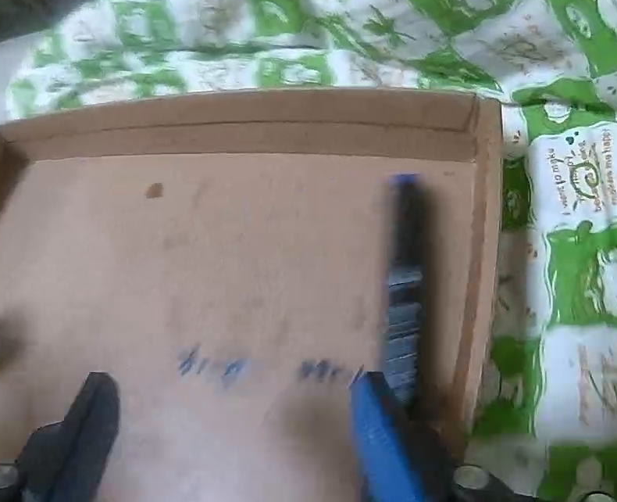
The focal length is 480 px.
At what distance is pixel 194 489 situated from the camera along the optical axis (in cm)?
15.7

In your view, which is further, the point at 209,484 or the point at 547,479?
the point at 209,484

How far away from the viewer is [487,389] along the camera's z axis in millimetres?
153

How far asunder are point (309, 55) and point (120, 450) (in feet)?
0.712

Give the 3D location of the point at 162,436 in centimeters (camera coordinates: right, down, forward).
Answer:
(-5.5, 7.2, 16.9)

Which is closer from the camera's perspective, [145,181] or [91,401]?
[91,401]

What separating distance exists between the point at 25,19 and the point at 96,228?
2.064 meters

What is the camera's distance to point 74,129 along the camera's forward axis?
9.64 inches

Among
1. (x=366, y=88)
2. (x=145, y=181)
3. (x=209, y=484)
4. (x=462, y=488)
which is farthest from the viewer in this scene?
(x=145, y=181)

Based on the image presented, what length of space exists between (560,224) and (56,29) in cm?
33.7

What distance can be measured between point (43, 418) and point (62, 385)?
1.8 centimetres

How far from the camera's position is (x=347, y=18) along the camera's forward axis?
212 millimetres

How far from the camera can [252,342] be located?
0.587 ft

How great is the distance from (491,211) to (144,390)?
0.146 metres

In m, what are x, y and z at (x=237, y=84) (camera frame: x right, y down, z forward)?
(-0.037, -0.090, 0.247)

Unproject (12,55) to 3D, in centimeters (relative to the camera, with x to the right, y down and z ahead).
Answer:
(-125.6, -87.6, 168.0)

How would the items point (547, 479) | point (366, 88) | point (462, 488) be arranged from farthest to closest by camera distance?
1. point (366, 88)
2. point (547, 479)
3. point (462, 488)

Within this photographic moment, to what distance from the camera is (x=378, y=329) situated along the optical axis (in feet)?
0.557

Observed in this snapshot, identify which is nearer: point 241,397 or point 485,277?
point 485,277

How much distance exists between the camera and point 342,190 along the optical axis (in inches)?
8.00

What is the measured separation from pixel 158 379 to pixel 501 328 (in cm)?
13.3

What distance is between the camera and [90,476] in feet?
0.266

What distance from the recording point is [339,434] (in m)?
0.156
